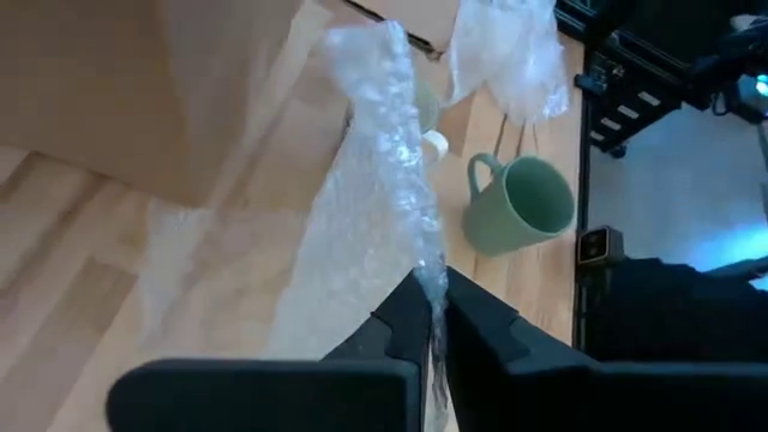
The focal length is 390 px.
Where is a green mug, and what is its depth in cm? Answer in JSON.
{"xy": [497, 228], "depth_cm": 40.9}
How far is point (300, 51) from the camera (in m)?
0.476
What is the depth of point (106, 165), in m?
0.325
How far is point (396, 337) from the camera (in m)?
0.066
